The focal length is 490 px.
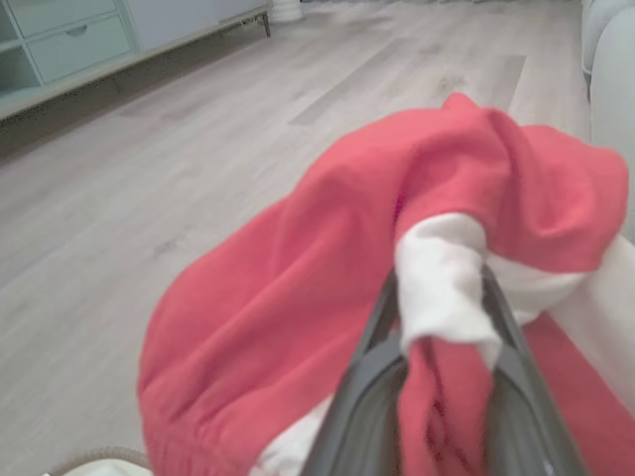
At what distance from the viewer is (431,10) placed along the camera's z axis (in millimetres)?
3090

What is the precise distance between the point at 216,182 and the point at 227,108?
0.60 m

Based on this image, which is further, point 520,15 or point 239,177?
point 520,15

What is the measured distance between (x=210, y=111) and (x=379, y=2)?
2.17 metres

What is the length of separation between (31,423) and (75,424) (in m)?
0.07

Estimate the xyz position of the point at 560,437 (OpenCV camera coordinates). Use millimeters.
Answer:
(31, 26, 58)

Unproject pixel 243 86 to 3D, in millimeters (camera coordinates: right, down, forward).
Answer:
(-296, -634, 2145)

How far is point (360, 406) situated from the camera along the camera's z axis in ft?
0.23

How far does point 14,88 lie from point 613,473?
2119 mm

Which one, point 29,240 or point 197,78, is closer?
point 29,240

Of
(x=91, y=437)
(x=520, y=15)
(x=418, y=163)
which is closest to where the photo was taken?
(x=418, y=163)

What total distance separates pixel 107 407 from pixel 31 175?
1091 millimetres

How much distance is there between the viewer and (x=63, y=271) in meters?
1.20

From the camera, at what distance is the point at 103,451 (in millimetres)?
576

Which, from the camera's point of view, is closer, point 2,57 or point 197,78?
point 2,57

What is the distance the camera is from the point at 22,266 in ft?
4.08

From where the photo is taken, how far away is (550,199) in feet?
0.32

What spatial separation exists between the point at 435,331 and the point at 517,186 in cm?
4.0

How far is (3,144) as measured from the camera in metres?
1.95

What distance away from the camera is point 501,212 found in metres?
0.09

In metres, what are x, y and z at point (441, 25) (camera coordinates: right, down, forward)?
(0.704, -1.244, 2.719)

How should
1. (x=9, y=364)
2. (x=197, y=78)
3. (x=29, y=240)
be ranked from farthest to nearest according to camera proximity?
(x=197, y=78)
(x=29, y=240)
(x=9, y=364)

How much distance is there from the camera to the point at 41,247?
4.253 ft
